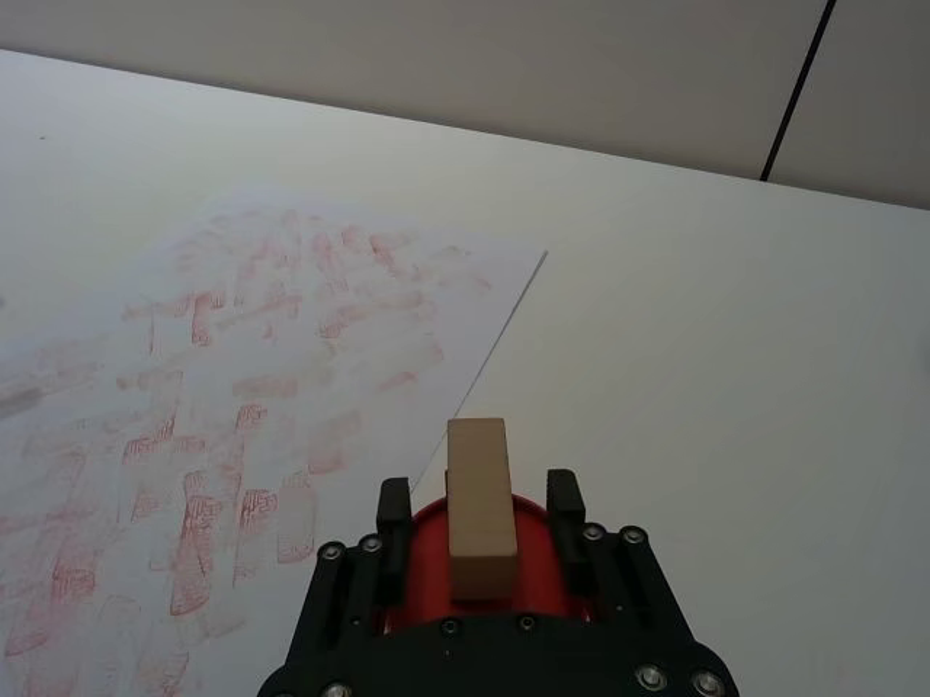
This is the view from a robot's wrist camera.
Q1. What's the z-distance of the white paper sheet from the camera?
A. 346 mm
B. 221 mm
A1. B. 221 mm

